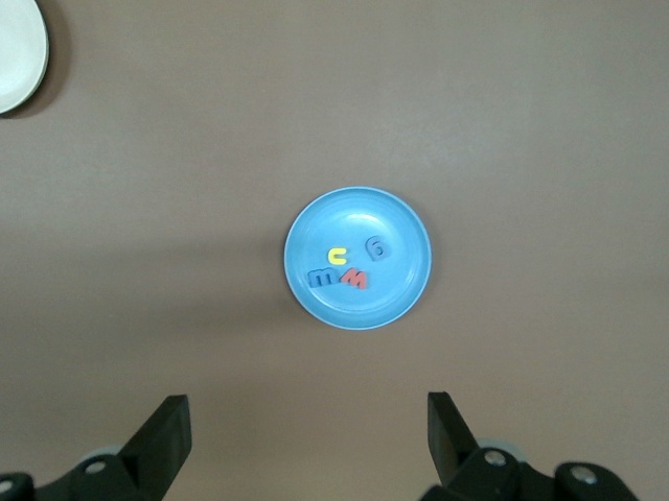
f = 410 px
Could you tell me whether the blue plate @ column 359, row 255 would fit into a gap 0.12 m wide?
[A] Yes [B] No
[B]
